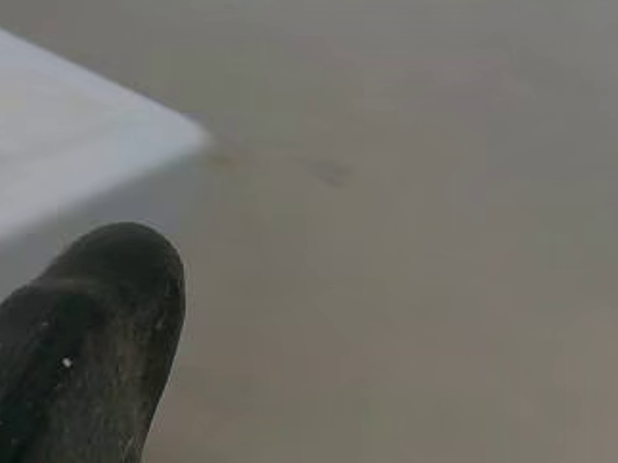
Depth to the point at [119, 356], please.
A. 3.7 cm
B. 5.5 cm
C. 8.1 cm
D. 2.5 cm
C. 8.1 cm
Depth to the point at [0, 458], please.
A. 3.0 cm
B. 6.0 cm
B. 6.0 cm
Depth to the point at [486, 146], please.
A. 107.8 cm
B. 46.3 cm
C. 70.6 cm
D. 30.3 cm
B. 46.3 cm
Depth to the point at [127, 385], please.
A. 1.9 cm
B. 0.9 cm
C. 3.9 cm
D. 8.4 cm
D. 8.4 cm
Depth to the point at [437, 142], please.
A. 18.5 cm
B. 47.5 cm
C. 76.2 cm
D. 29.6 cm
B. 47.5 cm
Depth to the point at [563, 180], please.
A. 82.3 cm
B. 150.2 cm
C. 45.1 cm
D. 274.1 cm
C. 45.1 cm
